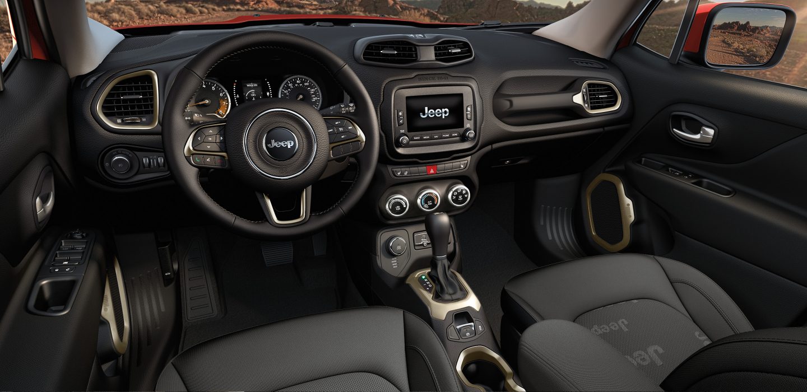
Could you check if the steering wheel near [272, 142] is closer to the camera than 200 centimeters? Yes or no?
yes
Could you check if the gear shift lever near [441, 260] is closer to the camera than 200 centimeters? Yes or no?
yes
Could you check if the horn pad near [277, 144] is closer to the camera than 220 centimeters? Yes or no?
yes
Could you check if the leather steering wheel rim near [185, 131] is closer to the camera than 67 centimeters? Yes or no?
no
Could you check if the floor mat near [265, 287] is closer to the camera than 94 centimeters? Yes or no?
no
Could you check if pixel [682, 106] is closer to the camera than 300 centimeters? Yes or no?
yes
